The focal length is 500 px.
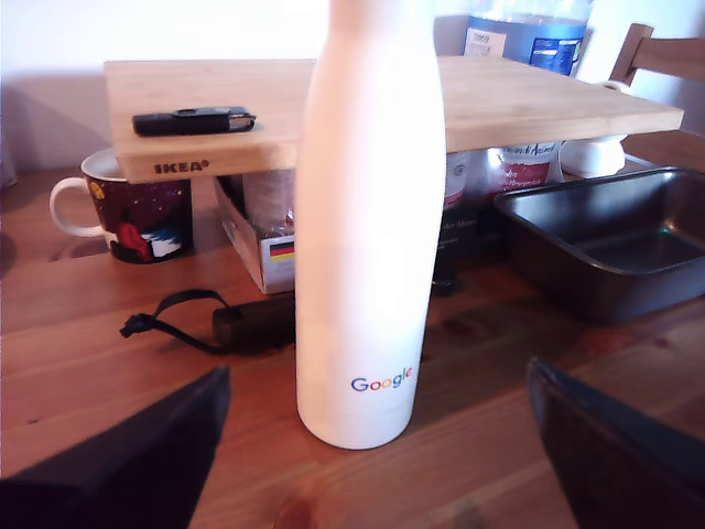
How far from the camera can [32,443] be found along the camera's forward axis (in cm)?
27.2

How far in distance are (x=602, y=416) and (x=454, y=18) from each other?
2.393 feet

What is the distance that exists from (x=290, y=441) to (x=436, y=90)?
0.658 ft

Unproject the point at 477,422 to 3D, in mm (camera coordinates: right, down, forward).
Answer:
(68, 90, 302)

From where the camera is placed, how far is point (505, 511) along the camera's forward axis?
9.92 inches

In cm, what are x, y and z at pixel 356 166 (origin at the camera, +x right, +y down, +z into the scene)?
(-0.3, -4.2, 19.6)

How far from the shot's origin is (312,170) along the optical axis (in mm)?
207

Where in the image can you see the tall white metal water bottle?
[368, 219]

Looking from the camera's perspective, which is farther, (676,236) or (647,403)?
(676,236)

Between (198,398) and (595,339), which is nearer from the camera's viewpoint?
(198,398)

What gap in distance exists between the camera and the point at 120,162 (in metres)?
0.271

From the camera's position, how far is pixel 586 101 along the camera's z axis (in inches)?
17.69

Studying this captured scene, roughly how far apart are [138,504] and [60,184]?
1.301ft

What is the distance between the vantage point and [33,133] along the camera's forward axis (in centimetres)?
58.5

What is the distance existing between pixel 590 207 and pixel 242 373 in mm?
366

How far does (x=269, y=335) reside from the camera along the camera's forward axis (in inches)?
13.54

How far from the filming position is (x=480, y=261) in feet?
1.547

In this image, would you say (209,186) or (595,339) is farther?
(209,186)
